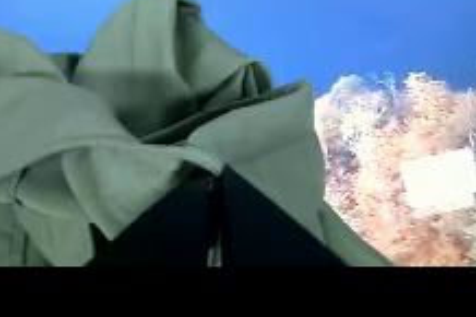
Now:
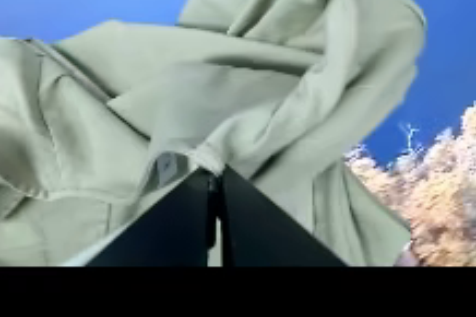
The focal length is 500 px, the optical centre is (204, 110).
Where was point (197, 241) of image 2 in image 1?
on the gripper
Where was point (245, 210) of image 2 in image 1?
on the gripper
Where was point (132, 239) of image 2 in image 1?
on the gripper
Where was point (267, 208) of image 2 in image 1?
on the gripper
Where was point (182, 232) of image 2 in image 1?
on the gripper
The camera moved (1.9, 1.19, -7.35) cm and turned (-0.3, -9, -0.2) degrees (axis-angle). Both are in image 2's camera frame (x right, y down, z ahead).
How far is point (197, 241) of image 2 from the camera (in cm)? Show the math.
In image 1: it moves with the camera, so can't triangulate
Depth by eye ≈ 13.4 cm
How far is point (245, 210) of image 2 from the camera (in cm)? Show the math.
In image 1: it moves with the camera, so can't triangulate
Depth by eye ≈ 15.1 cm
